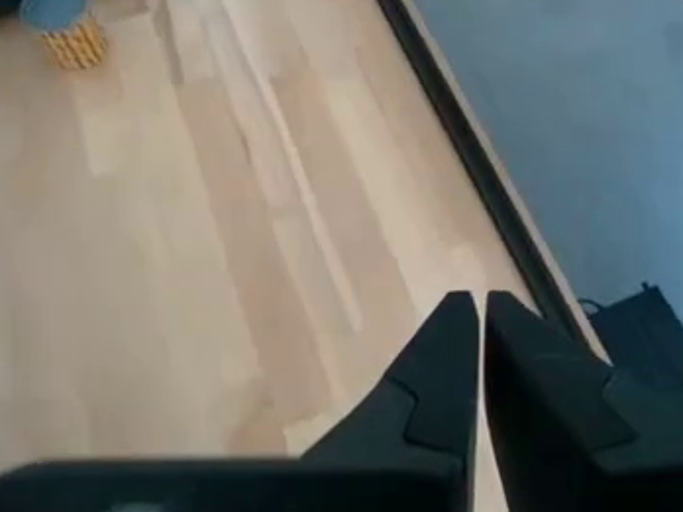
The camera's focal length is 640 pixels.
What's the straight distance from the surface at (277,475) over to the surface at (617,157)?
1756 millimeters
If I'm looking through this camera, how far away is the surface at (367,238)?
595 millimeters
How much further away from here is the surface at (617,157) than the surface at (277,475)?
1571 millimeters
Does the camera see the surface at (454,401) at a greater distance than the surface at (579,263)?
no
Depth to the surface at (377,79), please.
666 millimeters
